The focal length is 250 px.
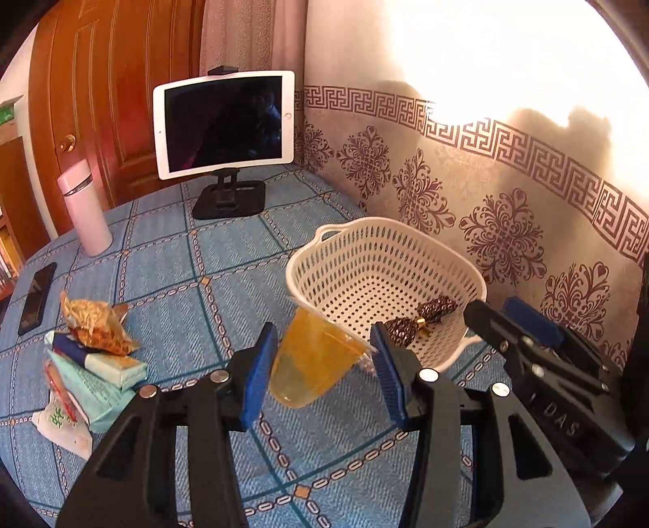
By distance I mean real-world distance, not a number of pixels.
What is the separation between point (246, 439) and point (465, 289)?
0.845 ft

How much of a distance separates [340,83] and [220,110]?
22.2 centimetres

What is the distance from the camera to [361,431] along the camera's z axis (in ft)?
0.564

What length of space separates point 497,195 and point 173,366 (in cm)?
41.9

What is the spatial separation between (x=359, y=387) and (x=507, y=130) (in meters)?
0.322

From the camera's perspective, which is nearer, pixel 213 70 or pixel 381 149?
pixel 213 70

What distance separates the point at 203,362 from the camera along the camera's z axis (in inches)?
8.25

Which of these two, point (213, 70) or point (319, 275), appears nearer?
point (319, 275)

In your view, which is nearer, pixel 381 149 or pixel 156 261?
pixel 156 261

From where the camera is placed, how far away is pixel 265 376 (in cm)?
8.9

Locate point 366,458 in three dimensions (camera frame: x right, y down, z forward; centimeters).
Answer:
(3.5, 15.3, 15.4)

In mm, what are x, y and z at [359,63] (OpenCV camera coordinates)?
(66, -354, 327)

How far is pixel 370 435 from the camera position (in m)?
0.170

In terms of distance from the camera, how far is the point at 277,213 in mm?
420

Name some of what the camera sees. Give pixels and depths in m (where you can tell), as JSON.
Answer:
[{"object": "white perforated basket", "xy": [324, 260], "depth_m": 0.250}, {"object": "pink bottle", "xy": [84, 206]}, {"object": "black stand", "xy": [228, 200], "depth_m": 0.407}, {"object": "patterned curtain", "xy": [507, 227], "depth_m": 0.257}, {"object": "yellow jelly cup", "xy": [313, 365]}, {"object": "black phone", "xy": [36, 297]}]

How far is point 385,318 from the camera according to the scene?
0.258m

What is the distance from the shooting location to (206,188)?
47.9 cm

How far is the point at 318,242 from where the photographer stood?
0.795 ft
